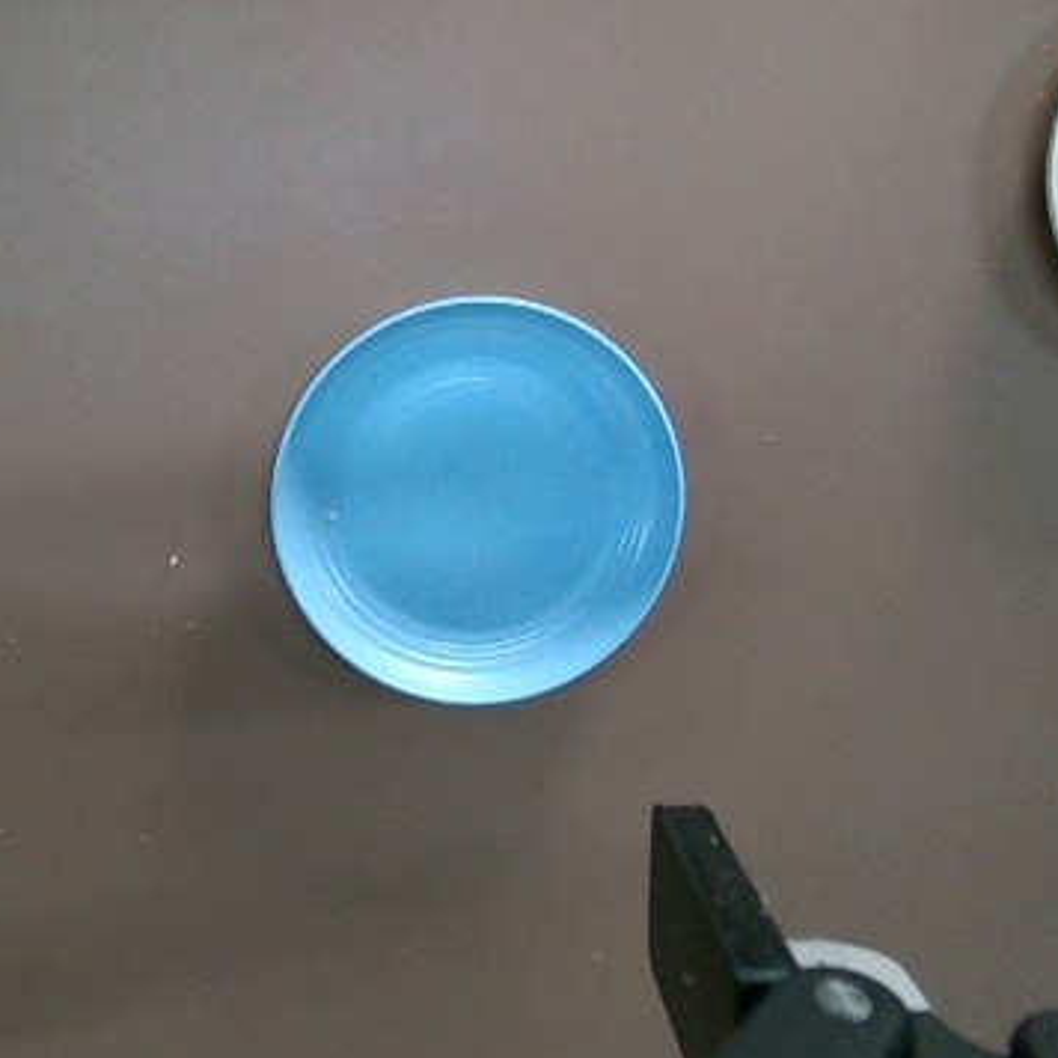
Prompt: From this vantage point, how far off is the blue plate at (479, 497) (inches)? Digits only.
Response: 22.3

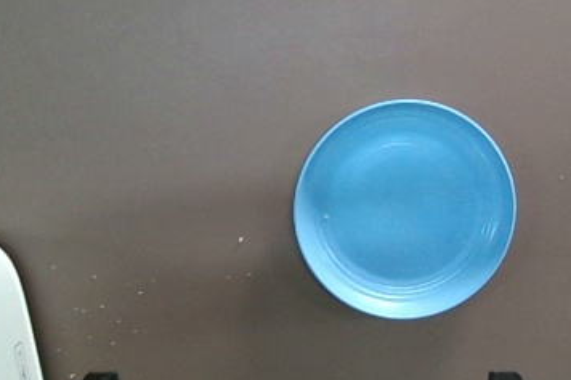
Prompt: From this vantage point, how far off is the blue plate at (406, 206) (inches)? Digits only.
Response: 22.3

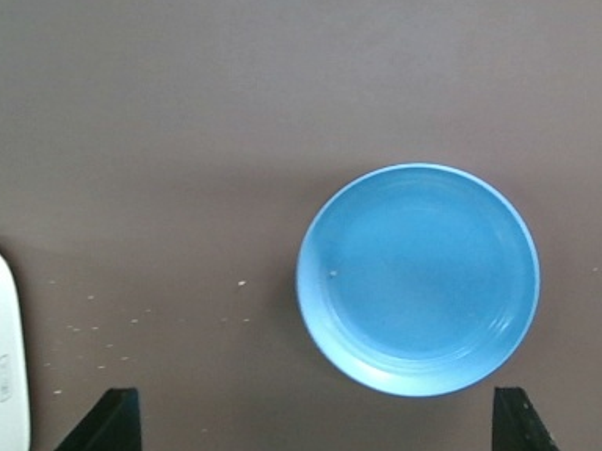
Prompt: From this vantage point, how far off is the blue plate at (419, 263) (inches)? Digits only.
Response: 20.2

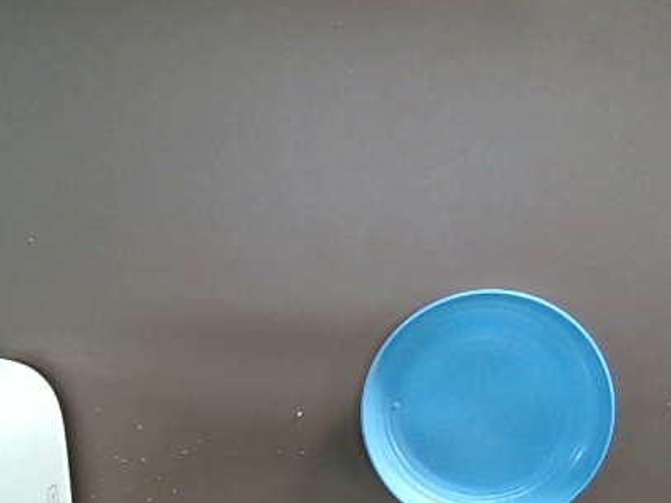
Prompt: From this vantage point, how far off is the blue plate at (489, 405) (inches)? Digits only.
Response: 20.5

